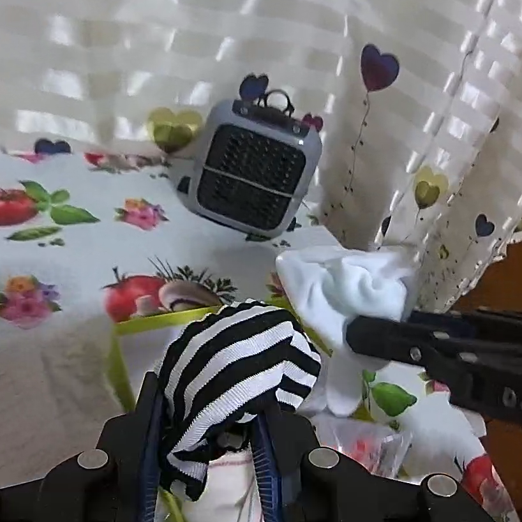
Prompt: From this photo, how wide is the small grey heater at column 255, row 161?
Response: Roughly 11.9 cm.

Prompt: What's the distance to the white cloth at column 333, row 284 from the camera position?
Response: That's 17.2 cm.

